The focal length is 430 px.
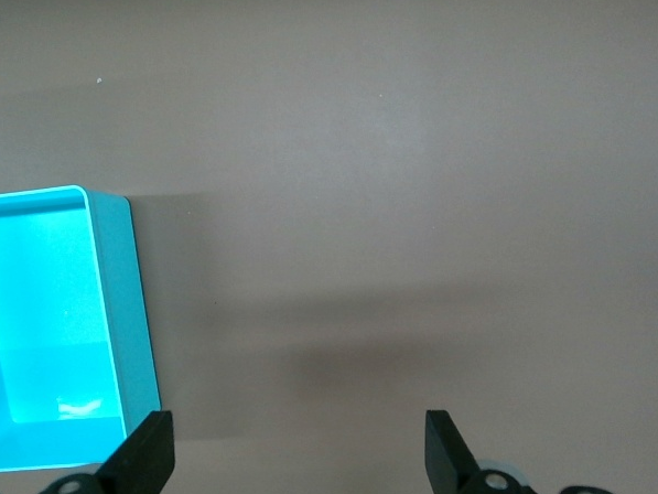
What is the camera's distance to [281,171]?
1.753ft

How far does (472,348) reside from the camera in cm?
54.1

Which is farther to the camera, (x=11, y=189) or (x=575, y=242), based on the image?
(x=11, y=189)

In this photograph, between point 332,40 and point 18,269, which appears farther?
point 18,269

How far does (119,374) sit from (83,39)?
1.357ft

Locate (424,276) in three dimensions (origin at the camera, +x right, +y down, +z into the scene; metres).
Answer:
(0.120, 0.037, 0.535)

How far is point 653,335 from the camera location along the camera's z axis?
52.3 cm

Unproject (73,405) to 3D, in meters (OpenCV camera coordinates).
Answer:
(-0.352, 0.218, 0.578)

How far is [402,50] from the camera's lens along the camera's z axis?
20.06 inches

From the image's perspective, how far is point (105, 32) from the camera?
53.2 cm

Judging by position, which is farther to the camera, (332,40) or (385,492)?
(385,492)

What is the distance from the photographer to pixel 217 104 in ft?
1.743

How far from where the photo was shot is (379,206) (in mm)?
531

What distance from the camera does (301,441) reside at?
1.872 feet

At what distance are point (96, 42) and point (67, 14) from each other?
1.89 inches

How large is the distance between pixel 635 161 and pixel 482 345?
0.284m

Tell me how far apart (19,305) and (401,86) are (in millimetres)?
573

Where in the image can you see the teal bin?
[127, 308]
